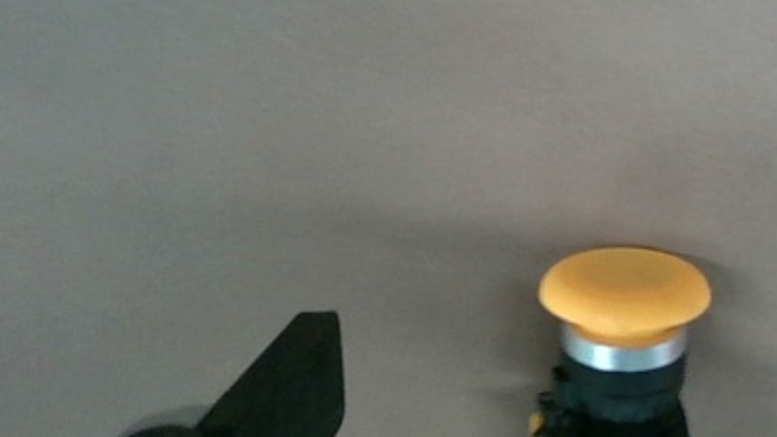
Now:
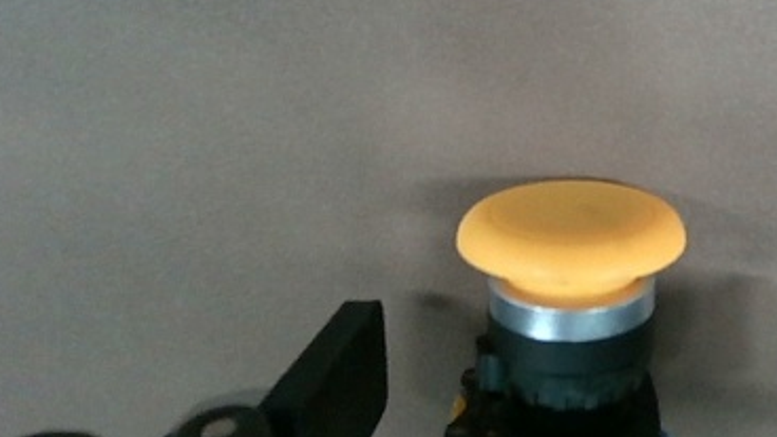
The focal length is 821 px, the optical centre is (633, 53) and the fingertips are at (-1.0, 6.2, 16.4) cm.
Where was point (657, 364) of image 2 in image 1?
[686, 387]
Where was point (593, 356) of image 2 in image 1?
[642, 382]
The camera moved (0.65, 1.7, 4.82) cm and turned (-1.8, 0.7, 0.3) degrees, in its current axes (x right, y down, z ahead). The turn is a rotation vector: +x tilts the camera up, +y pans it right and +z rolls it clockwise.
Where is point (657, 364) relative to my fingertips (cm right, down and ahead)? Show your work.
Match in image 1: (686, 387)
Lens distortion: small
Corrected for the turn = (686, 387) rotated by (1.8, -0.7, -0.3) degrees = (677, 357)
Parallax in x = 677 - 657 = 20 px
Pixels from centre = 677 - 633 = 44 px
Depth = (focal length * move right - pixels from centre * move ahead) / parallax = (821 * 0.65 - 44 * 4.82) / 20 = (533.65 - 212.08) / 20 = 321.57 / 20 = 16.1 cm
Right of the camera = (x - centre x) * depth / focal length = (657 - 633) * 16.1 / 821 = 0.5 cm
Down from the camera = (y - centre y) * depth / focal length = (364 - 53) * 16.1 / 821 = 6.1 cm
Offset = (right, down, depth) - fingertips = (0.5, 6.1, 16.1) - (-1.0, 6.2, 16.4) = (1.5, -0.1, -0.3) cm
Would closing now pinch that exact spot? yes
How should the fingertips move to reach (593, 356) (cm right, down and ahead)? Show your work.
Match in image 1: (642, 382)
Lens distortion: small
Corrected for the turn = (642, 382) rotated by (1.8, -0.7, -0.3) degrees = (634, 352)
Parallax in x = 634 - 593 = 41 px
Pixels from centre = 634 - 633 = 1 px
Depth = (focal length * move right - pixels from centre * move ahead) / parallax = (821 * 0.65 - 1 * 4.82) / 41 = (533.65 - 4.82) / 41 = 528.83 / 41 = 12.9 cm
Right of the camera = (x - centre x) * depth / focal length = (593 - 633) * 12.9 / 821 = -0.6 cm
Down from the camera = (y - centre y) * depth / focal length = (356 - 53) * 12.9 / 821 = 4.8 cm
Offset = (right, down, depth) - fingertips = (-0.6, 4.8, 12.9) - (-1.0, 6.2, 16.4) = (0.4, -1.4, -3.5) cm
Would closing now pinch that exact spot? maybe
